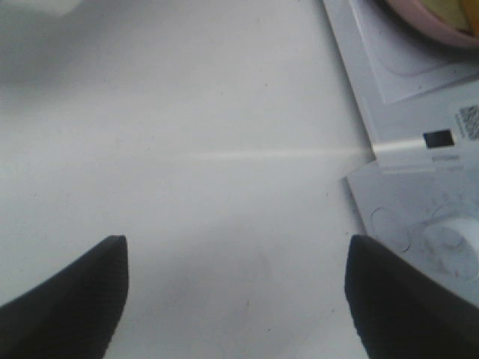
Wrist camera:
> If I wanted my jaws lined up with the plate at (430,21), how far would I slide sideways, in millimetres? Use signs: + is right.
132
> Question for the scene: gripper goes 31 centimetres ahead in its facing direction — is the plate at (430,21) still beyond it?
nope
